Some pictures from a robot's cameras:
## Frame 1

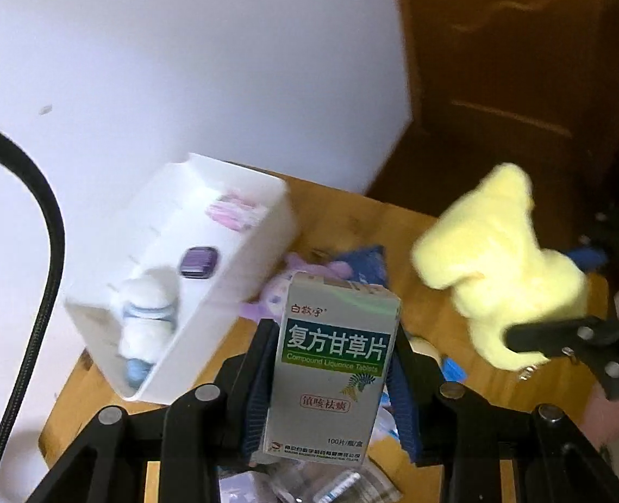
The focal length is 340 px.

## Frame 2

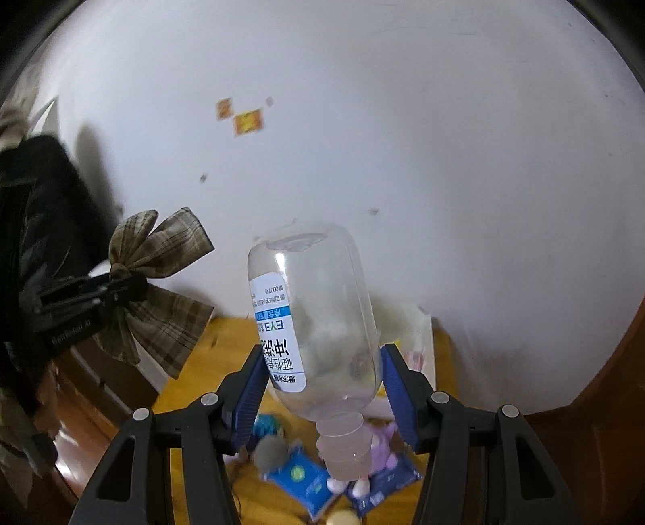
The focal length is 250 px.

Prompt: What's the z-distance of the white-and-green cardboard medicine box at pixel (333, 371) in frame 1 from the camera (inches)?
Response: 3.8

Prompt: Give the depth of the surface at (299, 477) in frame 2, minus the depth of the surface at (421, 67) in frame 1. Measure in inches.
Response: -32.4

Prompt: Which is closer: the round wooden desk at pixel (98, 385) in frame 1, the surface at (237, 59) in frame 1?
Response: round wooden desk at pixel (98, 385) in frame 1

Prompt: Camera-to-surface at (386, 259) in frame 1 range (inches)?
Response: 14.1

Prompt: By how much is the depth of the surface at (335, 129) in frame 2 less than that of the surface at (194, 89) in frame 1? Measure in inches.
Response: 5.6

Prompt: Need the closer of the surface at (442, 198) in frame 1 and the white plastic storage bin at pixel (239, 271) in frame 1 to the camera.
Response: white plastic storage bin at pixel (239, 271) in frame 1

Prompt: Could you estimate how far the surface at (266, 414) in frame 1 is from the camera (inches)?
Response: 3.7

